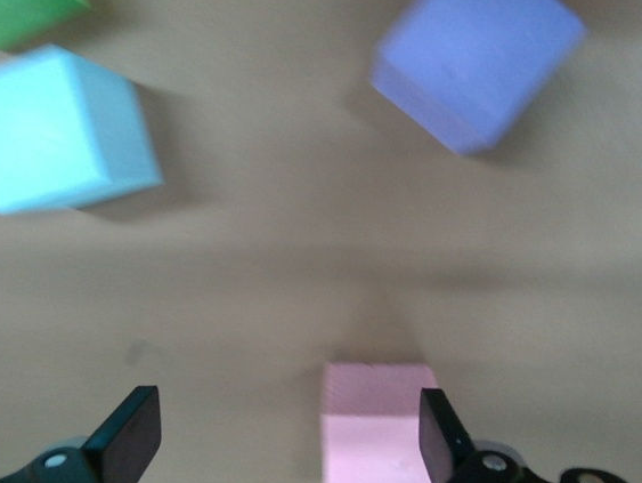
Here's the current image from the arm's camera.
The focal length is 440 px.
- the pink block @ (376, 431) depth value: 20.7 cm
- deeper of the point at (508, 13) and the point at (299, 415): the point at (299, 415)
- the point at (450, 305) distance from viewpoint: 25.6 cm
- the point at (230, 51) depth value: 24.4 cm
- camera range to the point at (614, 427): 26.0 cm
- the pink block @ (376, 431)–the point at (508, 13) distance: 18.9 cm
